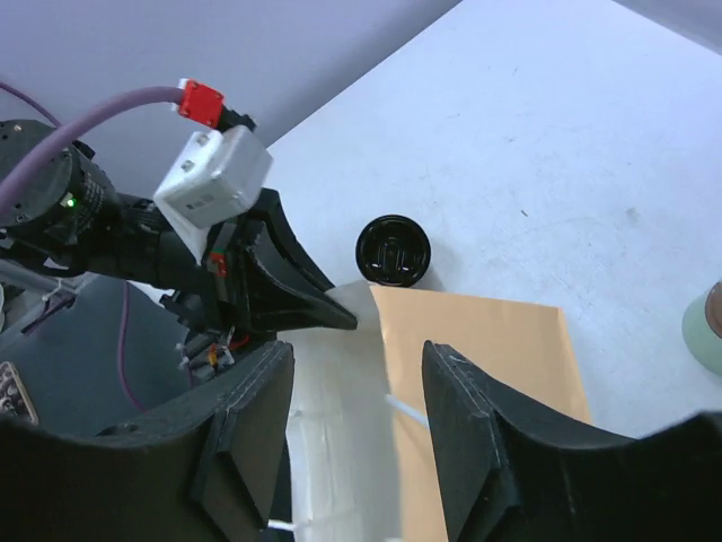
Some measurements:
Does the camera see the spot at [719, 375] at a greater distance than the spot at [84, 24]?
no
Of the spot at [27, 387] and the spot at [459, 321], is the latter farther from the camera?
no
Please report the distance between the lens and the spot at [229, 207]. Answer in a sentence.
The camera sees the spot at [229, 207] at a depth of 219 mm.
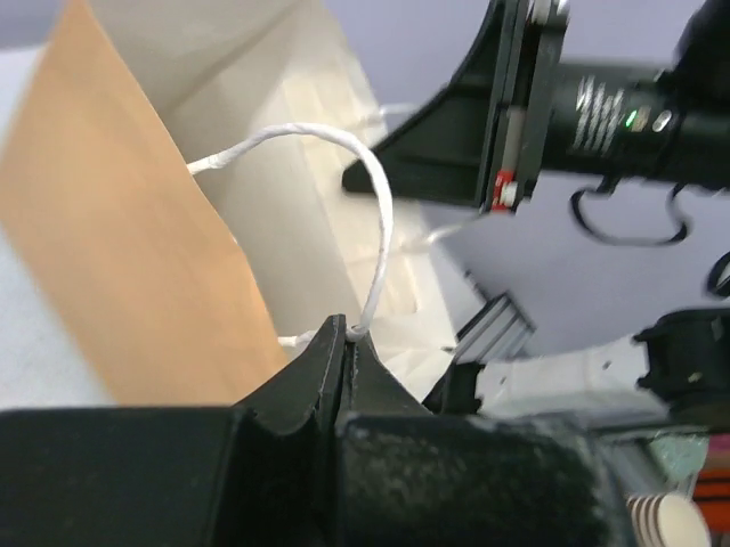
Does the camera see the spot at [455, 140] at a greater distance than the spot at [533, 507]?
yes
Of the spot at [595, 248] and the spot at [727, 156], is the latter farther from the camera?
no
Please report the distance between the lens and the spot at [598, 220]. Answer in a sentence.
The camera sees the spot at [598, 220] at a depth of 678 mm.
